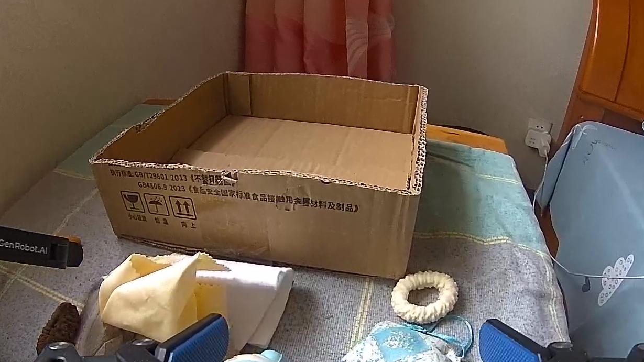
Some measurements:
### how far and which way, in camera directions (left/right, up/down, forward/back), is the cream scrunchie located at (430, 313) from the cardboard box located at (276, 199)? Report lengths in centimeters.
right 10.0cm, then down 7.4cm, then forward 0.3cm

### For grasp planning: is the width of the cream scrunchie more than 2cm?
yes

